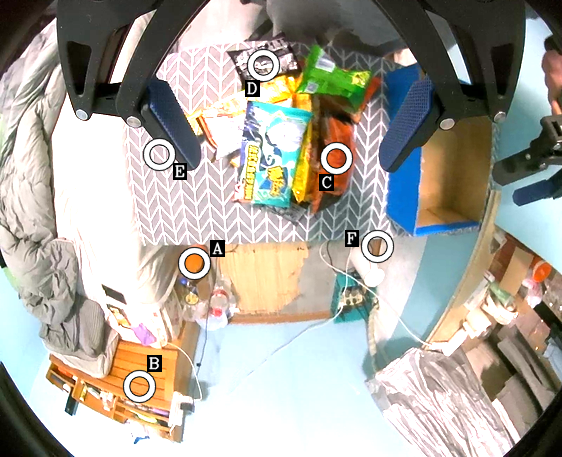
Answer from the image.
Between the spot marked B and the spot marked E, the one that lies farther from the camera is the spot marked B.
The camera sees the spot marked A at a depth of 1.03 m.
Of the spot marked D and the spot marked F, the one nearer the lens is the spot marked D.
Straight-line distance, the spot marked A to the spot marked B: 0.76 m.
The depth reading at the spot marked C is 0.30 m.
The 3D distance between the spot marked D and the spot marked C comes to 0.19 m.
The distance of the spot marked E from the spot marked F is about 1.27 m.
